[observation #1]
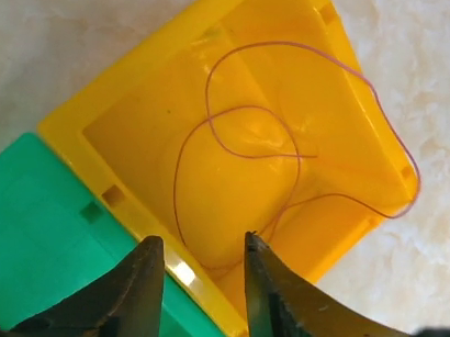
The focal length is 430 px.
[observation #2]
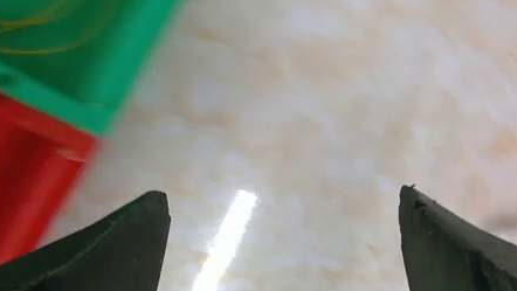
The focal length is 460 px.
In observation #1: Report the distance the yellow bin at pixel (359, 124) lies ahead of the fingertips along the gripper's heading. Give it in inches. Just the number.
2.9

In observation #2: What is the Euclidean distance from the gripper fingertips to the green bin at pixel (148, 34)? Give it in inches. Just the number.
6.3

